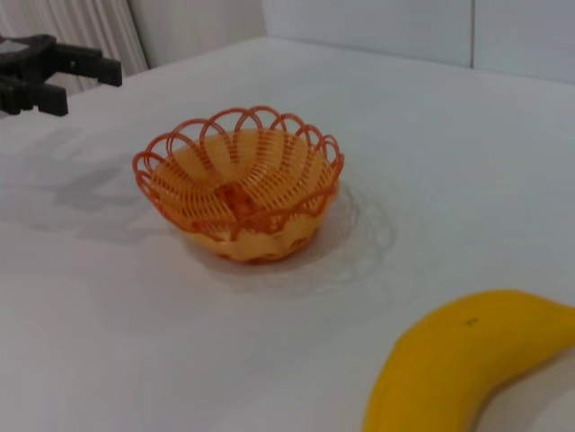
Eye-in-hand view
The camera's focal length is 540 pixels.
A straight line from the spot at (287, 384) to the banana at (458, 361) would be 0.073 meters long.
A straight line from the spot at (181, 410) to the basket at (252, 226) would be 0.097 meters long.
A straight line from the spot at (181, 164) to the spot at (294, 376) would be 0.215 meters long.
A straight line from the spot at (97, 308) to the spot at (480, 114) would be 0.326 meters long.
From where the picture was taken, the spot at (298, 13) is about 0.750 meters away.
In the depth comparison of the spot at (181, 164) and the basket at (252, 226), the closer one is the basket at (252, 226).
